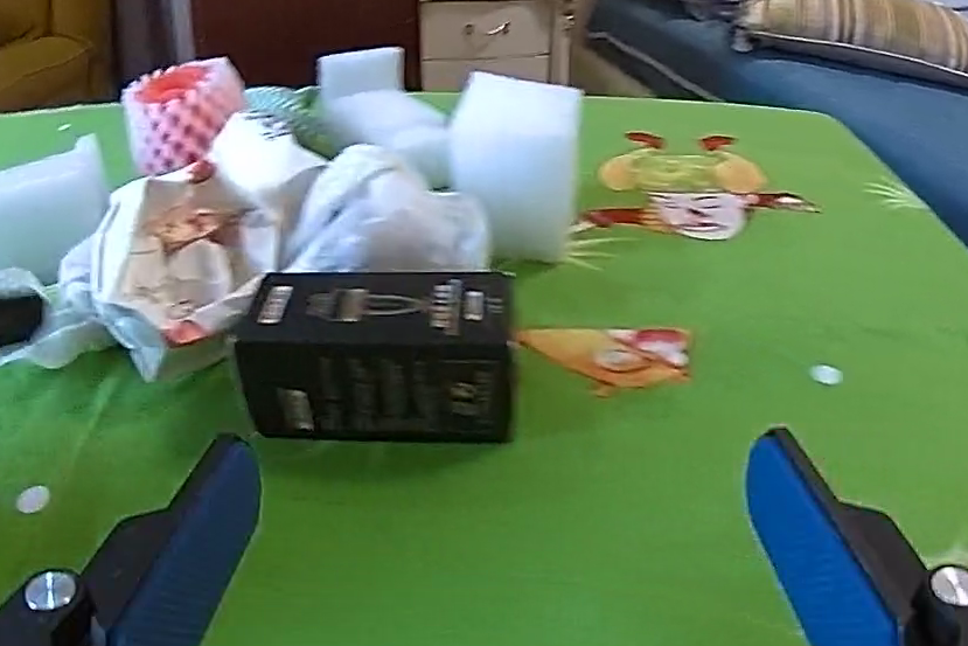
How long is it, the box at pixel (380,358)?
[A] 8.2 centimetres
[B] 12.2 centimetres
A
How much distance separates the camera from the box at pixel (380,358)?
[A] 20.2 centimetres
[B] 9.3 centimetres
A
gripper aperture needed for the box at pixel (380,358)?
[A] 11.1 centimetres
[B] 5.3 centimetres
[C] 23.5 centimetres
B
